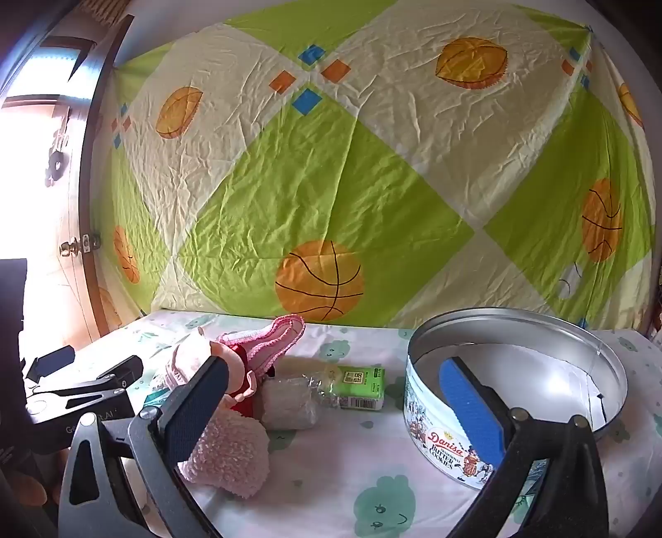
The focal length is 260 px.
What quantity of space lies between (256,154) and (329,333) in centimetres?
32.5

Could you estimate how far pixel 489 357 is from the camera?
0.301 m

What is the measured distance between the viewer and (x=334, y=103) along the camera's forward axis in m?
0.313

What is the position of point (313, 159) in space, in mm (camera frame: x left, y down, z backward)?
(30, -187, -345)

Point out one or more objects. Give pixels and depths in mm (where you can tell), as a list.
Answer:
- fluffy pink sock (232, 455): 142 mm
- round cookie tin (517, 373): 254 mm
- basketball-print sheet (331, 186): 351 mm
- small green pack (360, 387): 244 mm
- clear-wrapped roll (290, 402)

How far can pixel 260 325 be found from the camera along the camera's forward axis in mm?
460

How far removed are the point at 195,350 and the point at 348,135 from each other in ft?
1.117

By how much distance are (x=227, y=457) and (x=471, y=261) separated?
0.400m

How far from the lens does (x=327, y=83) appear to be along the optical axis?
30.4 centimetres

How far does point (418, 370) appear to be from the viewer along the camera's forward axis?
0.279m

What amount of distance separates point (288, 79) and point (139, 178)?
1.348ft

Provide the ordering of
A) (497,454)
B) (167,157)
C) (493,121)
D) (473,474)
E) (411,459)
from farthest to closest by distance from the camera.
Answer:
(167,157), (493,121), (411,459), (473,474), (497,454)

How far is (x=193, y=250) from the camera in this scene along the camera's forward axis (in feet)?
1.446

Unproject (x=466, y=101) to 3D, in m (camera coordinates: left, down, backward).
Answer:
(-0.199, -0.277, -0.268)

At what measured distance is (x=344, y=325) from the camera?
1.459 ft

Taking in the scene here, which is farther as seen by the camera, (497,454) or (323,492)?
(323,492)

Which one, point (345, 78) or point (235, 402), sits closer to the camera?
point (235, 402)

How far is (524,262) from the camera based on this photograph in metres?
0.340
